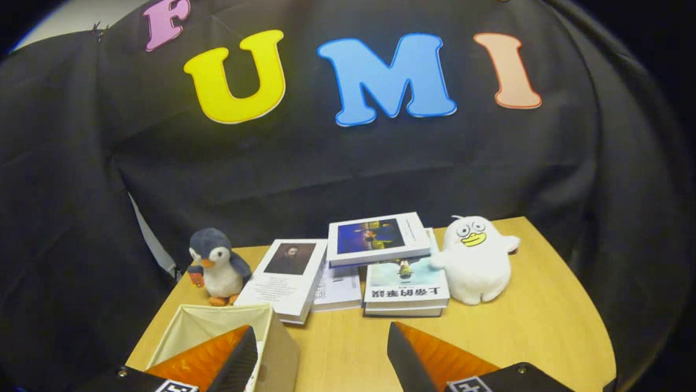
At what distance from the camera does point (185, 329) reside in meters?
0.348

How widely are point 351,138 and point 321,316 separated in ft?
1.845

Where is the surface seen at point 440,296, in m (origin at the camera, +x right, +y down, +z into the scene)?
(0.183, 0.211, 0.436)

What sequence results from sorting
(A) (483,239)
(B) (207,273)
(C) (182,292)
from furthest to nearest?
(C) (182,292) > (B) (207,273) > (A) (483,239)

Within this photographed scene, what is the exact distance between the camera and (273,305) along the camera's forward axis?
478 millimetres

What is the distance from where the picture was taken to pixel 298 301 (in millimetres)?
484

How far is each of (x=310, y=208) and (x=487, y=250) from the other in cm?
59.0

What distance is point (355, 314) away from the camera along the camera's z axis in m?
0.503

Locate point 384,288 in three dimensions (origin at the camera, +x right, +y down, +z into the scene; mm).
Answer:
(78, 209, 482)

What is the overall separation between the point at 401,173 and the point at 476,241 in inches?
15.16

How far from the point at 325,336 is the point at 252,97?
762 millimetres

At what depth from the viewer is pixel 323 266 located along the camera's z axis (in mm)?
631

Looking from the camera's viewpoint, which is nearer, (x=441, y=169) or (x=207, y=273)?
(x=207, y=273)

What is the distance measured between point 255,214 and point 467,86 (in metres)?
0.858

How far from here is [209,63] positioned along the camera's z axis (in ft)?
2.055

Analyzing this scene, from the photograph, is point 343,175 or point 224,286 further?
point 343,175

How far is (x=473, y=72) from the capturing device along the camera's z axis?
2.054 ft

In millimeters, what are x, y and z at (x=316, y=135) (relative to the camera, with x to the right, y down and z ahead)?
(-91, -210, 757)

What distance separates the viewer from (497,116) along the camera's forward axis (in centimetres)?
67.5

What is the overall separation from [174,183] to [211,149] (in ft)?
0.781

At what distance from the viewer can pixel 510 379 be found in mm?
58

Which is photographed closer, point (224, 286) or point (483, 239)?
point (483, 239)

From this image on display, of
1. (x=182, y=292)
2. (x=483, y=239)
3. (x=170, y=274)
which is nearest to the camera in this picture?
(x=483, y=239)
